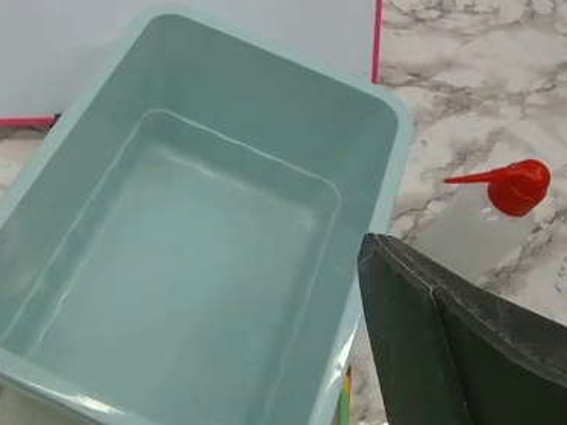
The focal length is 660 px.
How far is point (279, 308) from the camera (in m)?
0.52
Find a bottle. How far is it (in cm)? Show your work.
Location: (484, 223)
Edges: (453, 196), (528, 233)
Size in the image = sqrt((528 - 453)**2 + (233 - 196)**2) = 84 px
Real size ~ 5.8 cm
Distance = focal length * real size / size in the image = 660 * 5.8 / 84 = 45.6 cm
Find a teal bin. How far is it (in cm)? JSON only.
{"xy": [190, 205], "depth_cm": 55.7}
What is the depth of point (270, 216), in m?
0.56
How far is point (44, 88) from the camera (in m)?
0.55
